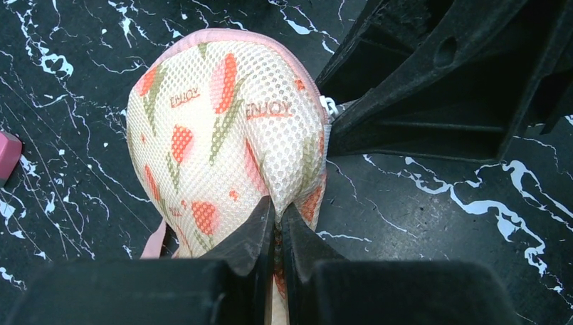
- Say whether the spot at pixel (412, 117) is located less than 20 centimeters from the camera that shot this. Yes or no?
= Yes.
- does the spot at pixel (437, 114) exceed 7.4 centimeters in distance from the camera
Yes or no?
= Yes.
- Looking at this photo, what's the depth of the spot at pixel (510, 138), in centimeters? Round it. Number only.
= 12
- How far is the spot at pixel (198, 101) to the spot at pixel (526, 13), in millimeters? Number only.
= 133
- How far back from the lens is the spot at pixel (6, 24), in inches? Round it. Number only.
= 13
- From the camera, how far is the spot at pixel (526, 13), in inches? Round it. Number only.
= 3
